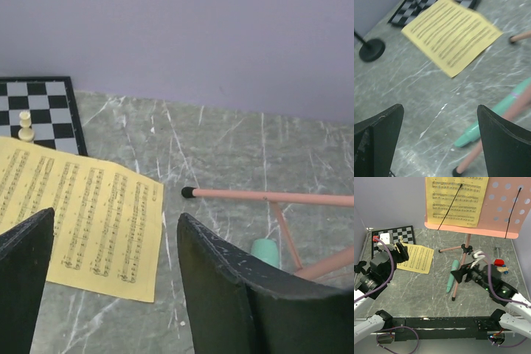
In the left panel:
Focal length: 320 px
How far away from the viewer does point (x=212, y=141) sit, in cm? 67.7 cm, roughly.
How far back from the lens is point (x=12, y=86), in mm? Estimated at 556 mm.
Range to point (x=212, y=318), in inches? 3.5 in, roughly.
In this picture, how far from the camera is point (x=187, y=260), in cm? 12.4 cm, roughly.
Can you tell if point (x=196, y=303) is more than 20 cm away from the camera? no
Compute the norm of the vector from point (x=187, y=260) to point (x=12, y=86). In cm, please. 56.9 cm or so.
